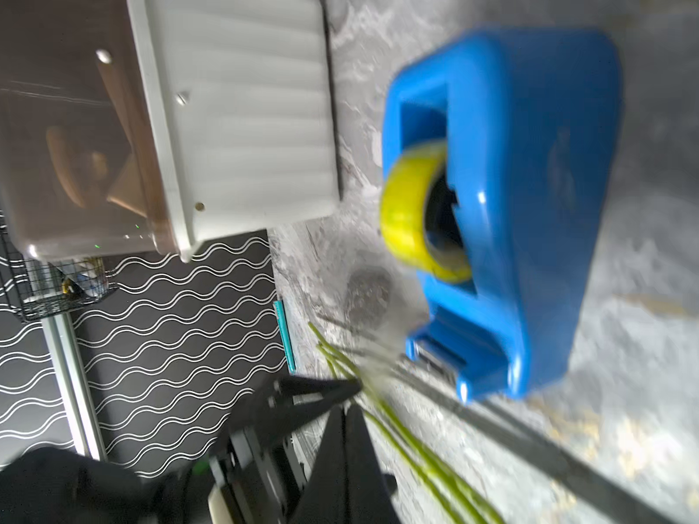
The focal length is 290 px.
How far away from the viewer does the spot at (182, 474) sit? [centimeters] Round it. about 21 centimeters
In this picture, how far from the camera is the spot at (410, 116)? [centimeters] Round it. about 10 centimeters
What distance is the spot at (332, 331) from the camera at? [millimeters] about 356 millimeters
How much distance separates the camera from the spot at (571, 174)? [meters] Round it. about 0.08 meters
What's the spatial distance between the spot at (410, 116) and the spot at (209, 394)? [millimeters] about 759 millimeters
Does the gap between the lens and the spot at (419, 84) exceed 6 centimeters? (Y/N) Y
